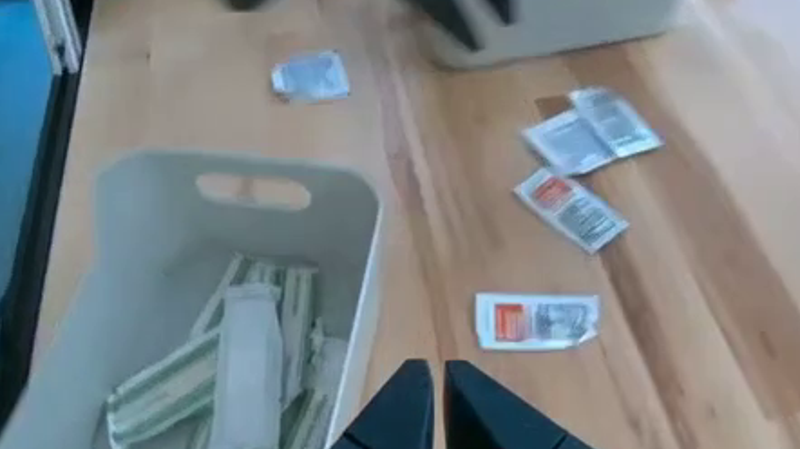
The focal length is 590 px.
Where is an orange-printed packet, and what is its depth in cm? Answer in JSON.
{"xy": [527, 323], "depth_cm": 30.6}
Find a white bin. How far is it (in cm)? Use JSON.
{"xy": [161, 283], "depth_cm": 31.0}
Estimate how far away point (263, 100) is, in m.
0.41
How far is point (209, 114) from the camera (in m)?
0.41
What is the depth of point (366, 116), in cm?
39.3
